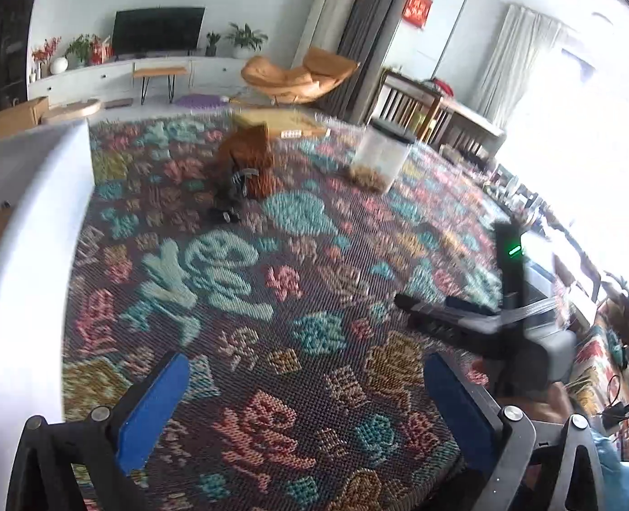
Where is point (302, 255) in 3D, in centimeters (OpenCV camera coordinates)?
(-1.3, 0.0, 30.9)

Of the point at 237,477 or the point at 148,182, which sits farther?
the point at 148,182

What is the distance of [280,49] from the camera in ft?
7.69

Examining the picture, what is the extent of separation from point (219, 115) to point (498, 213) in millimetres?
765

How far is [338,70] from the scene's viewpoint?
6.423ft

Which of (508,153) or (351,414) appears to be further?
(508,153)

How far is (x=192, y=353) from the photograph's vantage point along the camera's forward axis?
19.3 centimetres

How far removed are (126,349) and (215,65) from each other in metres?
2.82

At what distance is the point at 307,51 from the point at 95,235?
2.88 meters

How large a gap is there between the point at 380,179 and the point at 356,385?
1.171ft

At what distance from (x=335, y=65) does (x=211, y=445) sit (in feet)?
8.32

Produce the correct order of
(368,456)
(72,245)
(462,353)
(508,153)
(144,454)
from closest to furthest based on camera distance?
(144,454)
(368,456)
(72,245)
(462,353)
(508,153)

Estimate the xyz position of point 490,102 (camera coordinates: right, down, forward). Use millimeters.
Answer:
(2103, -1863, 2491)

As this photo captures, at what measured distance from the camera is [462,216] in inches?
21.36

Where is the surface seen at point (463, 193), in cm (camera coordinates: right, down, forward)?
(39.4, -16.9, 65.7)

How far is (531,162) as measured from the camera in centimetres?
228.5

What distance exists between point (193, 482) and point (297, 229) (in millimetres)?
283

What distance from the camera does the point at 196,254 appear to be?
26.4 cm

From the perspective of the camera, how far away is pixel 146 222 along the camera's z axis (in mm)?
273

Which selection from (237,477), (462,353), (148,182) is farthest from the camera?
(148,182)

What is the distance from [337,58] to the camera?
197.4 cm

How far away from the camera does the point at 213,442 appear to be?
15.0cm

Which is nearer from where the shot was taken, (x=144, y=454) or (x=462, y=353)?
(x=144, y=454)
